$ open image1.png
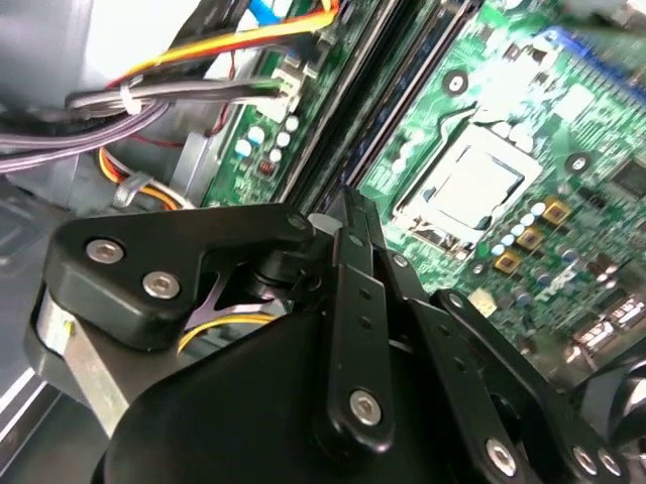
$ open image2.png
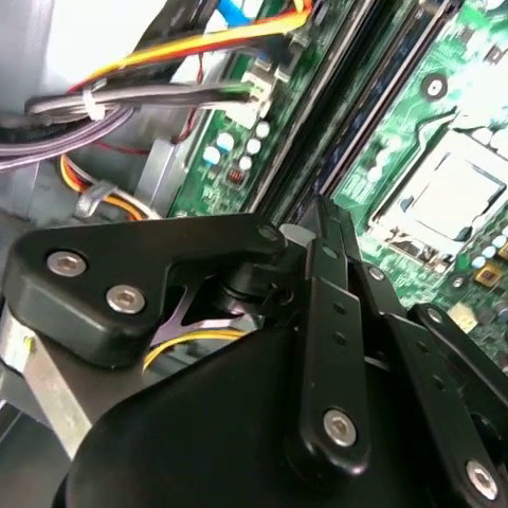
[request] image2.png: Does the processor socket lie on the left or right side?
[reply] Right.
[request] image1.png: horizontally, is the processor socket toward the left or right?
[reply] Right.
